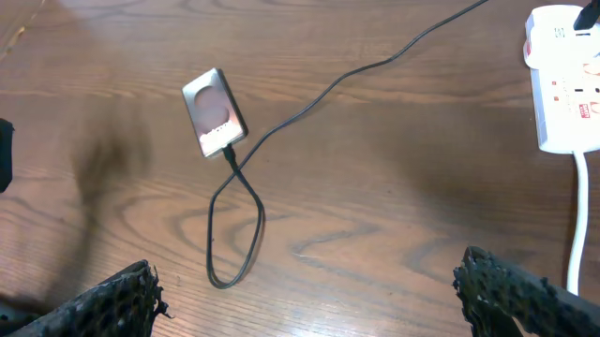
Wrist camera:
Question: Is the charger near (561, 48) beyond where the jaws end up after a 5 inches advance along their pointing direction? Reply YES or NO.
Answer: YES

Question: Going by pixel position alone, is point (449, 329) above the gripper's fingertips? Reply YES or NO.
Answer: NO

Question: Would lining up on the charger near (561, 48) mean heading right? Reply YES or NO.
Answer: YES

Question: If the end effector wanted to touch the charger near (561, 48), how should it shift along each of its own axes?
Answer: 11.6 inches right, 2.0 inches up and 11.5 inches forward

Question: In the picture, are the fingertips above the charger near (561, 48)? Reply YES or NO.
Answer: NO

